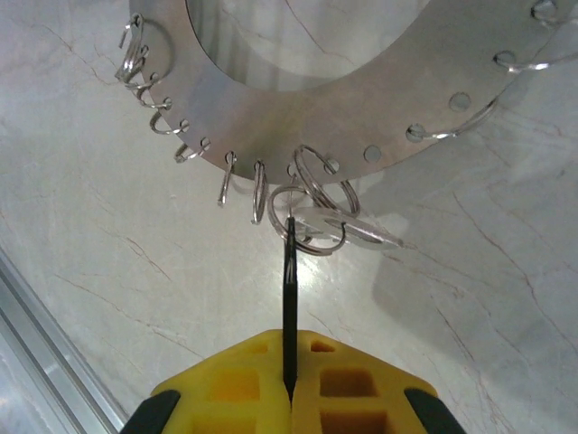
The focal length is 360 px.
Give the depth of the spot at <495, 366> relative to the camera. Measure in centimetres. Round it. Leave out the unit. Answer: 10
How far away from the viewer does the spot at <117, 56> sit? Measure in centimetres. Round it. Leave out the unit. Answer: 15
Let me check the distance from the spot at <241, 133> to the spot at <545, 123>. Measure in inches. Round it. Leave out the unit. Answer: 3
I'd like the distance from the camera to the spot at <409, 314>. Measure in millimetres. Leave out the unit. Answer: 107
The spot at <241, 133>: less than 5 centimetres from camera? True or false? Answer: false
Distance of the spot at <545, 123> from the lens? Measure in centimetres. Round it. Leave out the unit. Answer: 8
